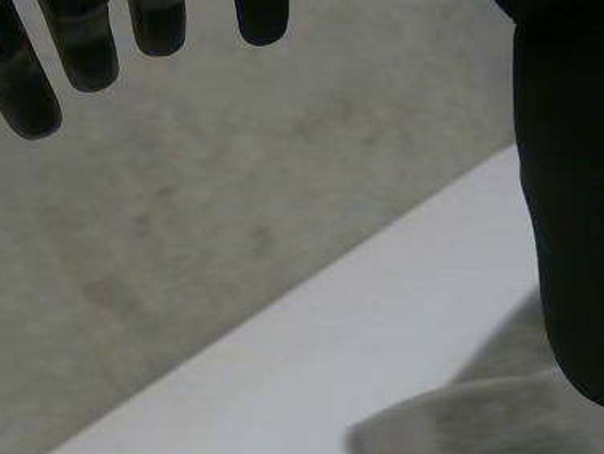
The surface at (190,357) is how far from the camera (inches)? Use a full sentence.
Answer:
From where the picture was taken, the surface at (190,357) is about 26 inches away.
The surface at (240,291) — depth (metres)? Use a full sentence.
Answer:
The distance between the lens and the surface at (240,291) is 0.70 metres.
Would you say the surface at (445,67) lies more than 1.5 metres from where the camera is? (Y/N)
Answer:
N
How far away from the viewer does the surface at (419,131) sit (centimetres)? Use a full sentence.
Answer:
In camera coordinates, the surface at (419,131) has a depth of 86 centimetres.
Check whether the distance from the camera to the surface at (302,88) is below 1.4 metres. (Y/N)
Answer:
Y
